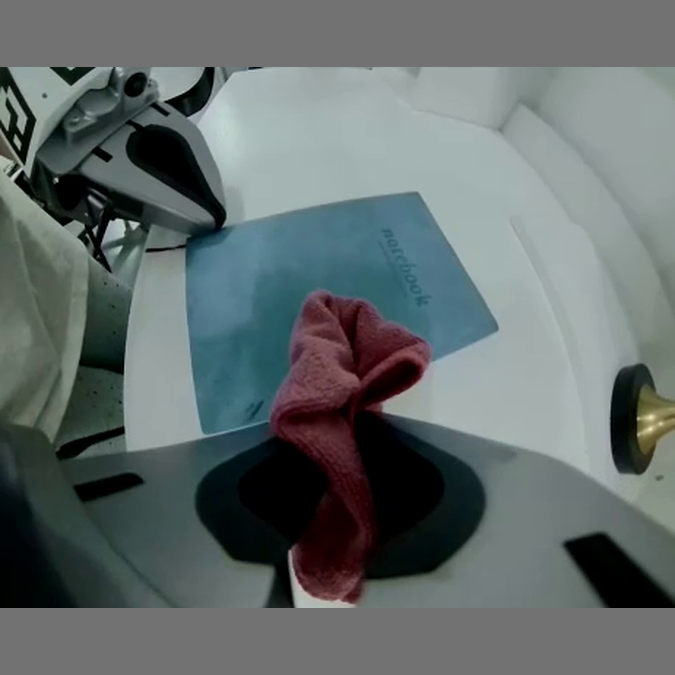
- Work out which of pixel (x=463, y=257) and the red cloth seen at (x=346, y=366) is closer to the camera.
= red cloth seen at (x=346, y=366)
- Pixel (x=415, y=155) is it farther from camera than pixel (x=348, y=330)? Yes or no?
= Yes.
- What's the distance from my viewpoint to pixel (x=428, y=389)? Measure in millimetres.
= 143
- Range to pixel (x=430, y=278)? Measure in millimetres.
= 159
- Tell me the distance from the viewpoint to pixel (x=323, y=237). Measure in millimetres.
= 161
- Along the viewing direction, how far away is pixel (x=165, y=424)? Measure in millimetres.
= 126
